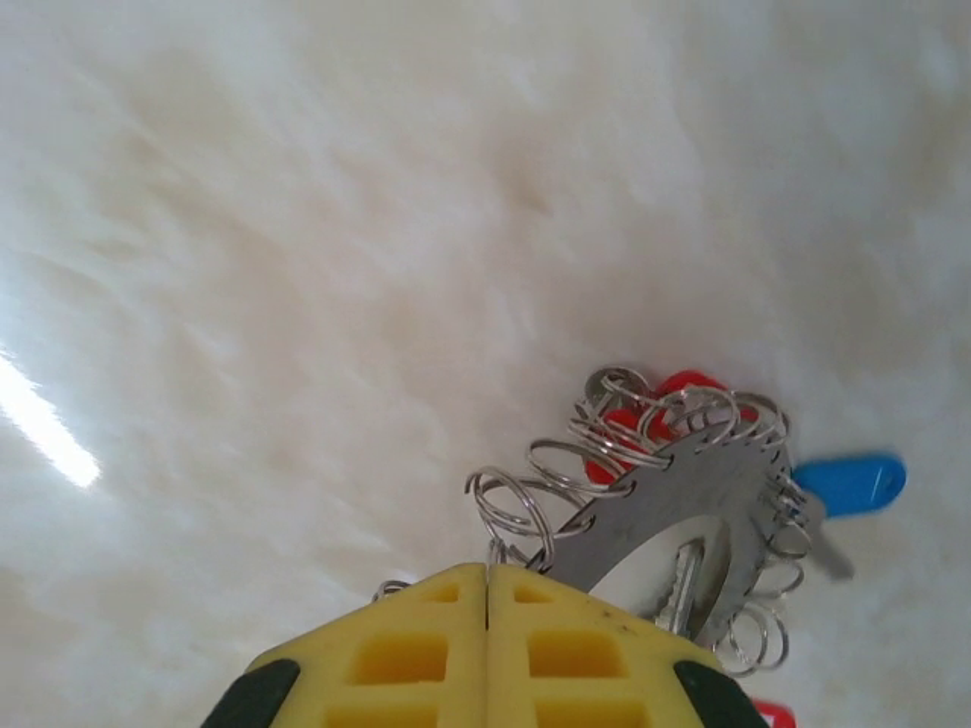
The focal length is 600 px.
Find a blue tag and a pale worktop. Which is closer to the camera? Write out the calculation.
Blue tag: at (850, 483), depth ≈ 20.4 cm
Pale worktop: at (304, 228), depth ≈ 14.5 cm
Compare the depths: 14.5 < 20.4
Closer to the camera: pale worktop
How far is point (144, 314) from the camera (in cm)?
14.2
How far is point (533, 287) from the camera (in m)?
0.163
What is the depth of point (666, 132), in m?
0.160
